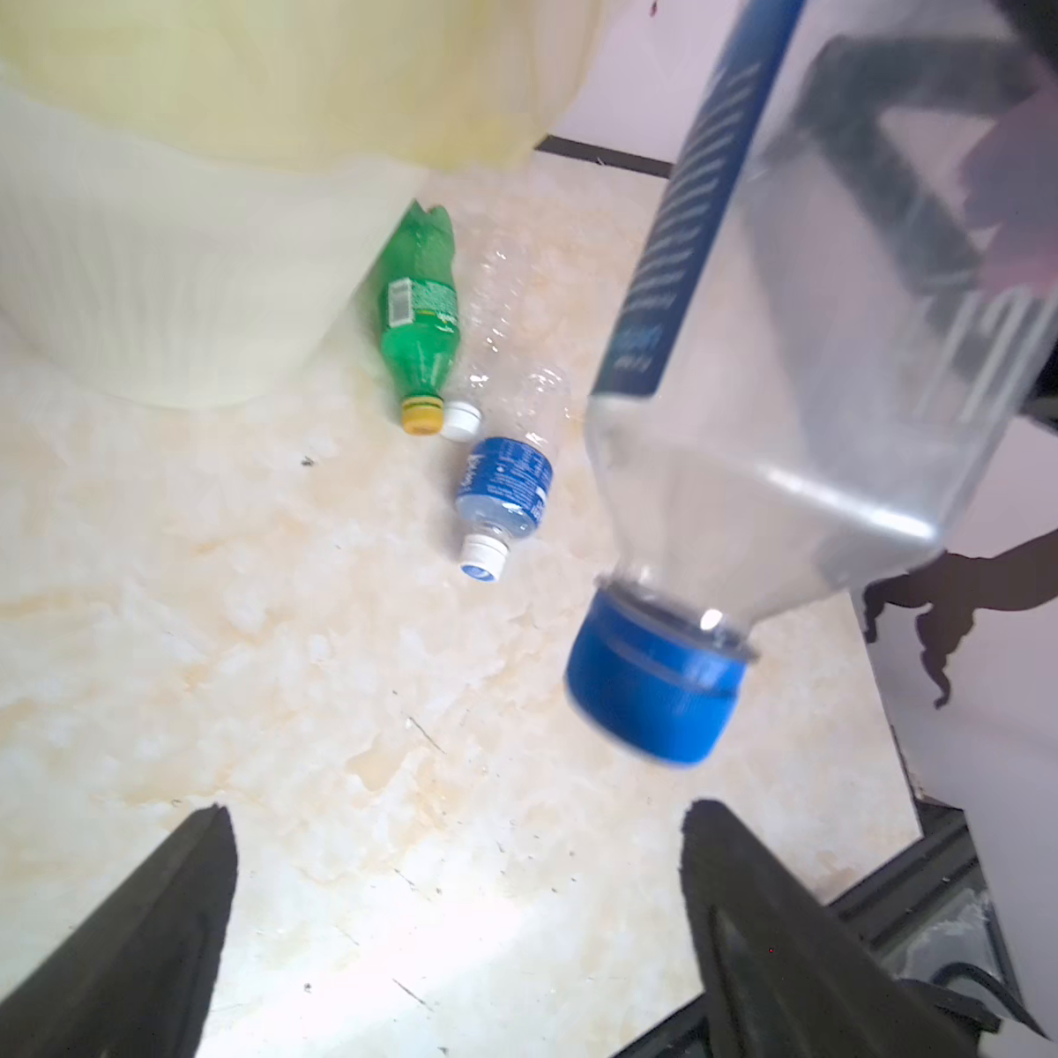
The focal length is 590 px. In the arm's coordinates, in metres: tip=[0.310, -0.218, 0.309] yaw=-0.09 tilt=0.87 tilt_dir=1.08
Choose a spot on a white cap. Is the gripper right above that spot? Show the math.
White cap: at (481, 548)
Where the gripper would land: (235, 750)
Error right in the image ≈ 0.143 m
Error up in the image ≈ 0.119 m
Image right, in the arm's axes = (cos(yaw), sin(yaw)) = (cos(-0.09), sin(-0.09)) = (0.996, -0.090)
Image up, in the arm's axes = (-sin(yaw), cos(yaw)) = (0.090, 0.996)
Move = error right * image right + error up * image up = 0.143 * (0.996, -0.090) + 0.119 * (0.090, 0.996) = (0.153, 0.106) m
Goal = tip + move = (0.310, -0.218) + (0.153, 0.106) = (0.463, -0.112) m
Length of the move = sqrt(0.153^2 + 0.106^2) = 0.186 m
Lined up (within 0.02 m)? 0.186 >= 0.02, so no
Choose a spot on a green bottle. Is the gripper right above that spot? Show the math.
Green bottle: at (417, 284)
Where the gripper would land: (235, 750)
Error right in the image ≈ 0.084 m
Error up in the image ≈ 0.288 m
Image right, in the arm's axes = (cos(yaw), sin(yaw)) = (cos(-0.09), sin(-0.09)) = (0.996, -0.090)
Image up, in the arm's axes = (-sin(yaw), cos(yaw)) = (0.090, 0.996)
Move = error right * image right + error up * image up = 0.084 * (0.996, -0.090) + 0.288 * (0.090, 0.996) = (0.110, 0.279) m
Goal = tip + move = (0.310, -0.218) + (0.110, 0.279) = (0.420, 0.061) m
Length of the move = sqrt(0.110^2 + 0.279^2) = 0.300 m
Lined up (within 0.02 m)? 0.300 >= 0.02, so no
